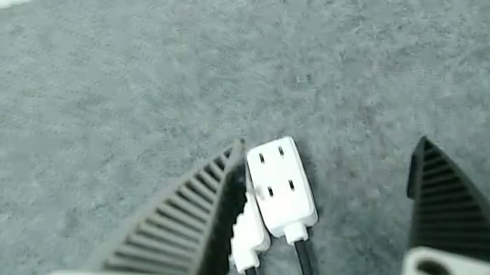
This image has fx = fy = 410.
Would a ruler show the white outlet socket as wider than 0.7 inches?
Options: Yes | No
Yes
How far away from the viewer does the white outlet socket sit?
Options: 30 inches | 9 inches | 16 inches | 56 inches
9 inches
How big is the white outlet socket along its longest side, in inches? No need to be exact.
2 inches.
